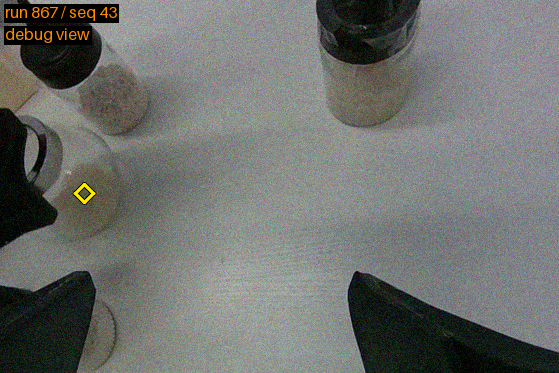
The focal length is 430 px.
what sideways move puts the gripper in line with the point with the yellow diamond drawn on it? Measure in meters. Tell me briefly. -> Best guess: 0.111 m left.
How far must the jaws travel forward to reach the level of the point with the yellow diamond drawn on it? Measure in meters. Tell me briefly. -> 0.164 m or so.
